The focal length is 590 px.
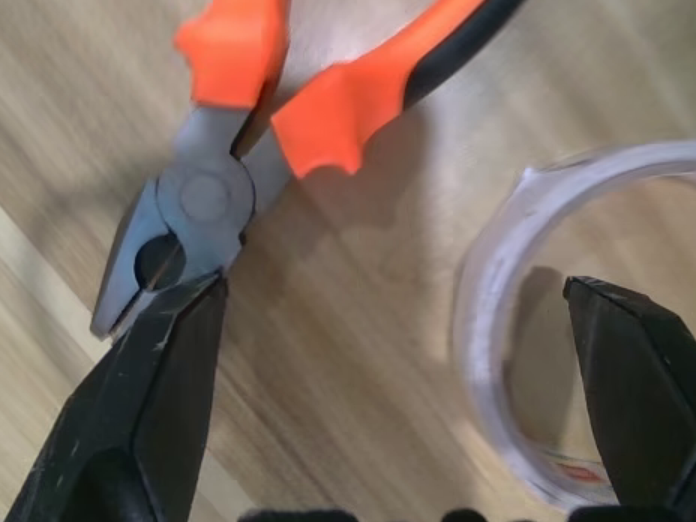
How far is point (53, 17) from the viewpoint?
130 millimetres

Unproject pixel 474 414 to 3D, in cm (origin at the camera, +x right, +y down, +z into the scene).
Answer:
(3.1, 3.8, 14.7)

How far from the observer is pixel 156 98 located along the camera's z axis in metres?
0.133

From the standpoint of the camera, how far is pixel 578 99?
0.134 m

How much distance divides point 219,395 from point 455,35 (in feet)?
0.320

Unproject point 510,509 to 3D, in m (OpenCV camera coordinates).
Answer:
(0.042, 0.064, 0.151)

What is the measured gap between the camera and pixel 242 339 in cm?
14.3

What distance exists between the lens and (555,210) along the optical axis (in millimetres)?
128

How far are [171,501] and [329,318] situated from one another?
64 mm

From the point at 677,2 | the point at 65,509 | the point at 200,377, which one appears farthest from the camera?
the point at 677,2

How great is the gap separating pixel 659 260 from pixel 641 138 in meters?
0.029

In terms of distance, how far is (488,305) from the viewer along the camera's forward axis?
13.5 cm

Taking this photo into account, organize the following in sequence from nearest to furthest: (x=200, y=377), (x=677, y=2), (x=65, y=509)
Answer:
(x=65, y=509) < (x=200, y=377) < (x=677, y=2)

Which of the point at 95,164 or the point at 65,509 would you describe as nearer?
the point at 65,509

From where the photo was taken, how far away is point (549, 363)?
145 millimetres

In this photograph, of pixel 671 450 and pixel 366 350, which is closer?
pixel 671 450

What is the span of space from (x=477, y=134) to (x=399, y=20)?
31mm

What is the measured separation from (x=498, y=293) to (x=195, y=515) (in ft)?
0.307

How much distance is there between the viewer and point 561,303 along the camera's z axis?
0.143 meters

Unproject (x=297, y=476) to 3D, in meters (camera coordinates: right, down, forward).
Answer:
(-0.012, 0.054, 0.149)

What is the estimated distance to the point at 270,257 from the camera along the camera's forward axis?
13.9 cm

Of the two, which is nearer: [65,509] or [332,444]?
[65,509]

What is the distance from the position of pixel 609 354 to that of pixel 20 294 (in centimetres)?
12.9
